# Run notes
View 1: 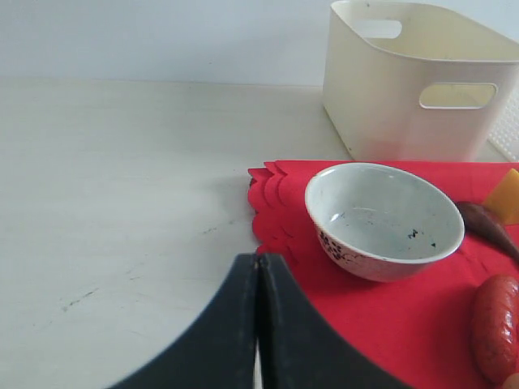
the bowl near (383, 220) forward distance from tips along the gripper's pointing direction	9.2 in.
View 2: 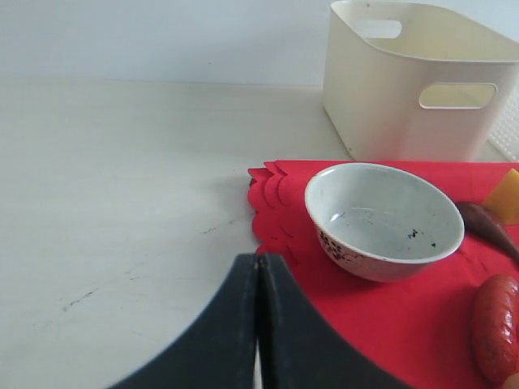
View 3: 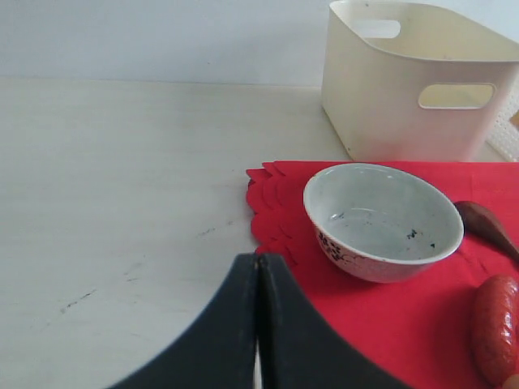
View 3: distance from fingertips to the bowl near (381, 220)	10.9 in.
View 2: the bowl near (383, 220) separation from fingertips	10.9 in.
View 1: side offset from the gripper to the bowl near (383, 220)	4.5 in right.
